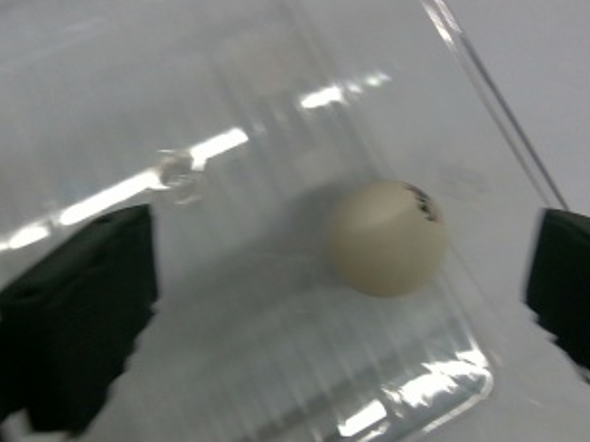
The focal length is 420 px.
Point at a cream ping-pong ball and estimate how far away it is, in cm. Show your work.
Pixel: (387, 225)
Opposite edges: (329, 238), (446, 238)
Span in pixels = 446 - 329 = 117 px
True span ~ 4.1 cm
Distance from the camera = focal length * true span / span in pixels = 420 * 4.1 / 117 = 14.7 cm
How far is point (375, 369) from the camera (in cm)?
15.9
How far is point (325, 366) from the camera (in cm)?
15.8
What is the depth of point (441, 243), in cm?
14.5
